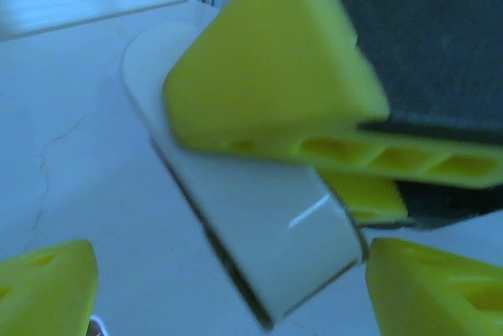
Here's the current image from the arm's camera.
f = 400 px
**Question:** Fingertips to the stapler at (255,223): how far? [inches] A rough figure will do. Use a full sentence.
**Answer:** Distance from the claw tips to the stapler at (255,223) is estimated at 1 inch.

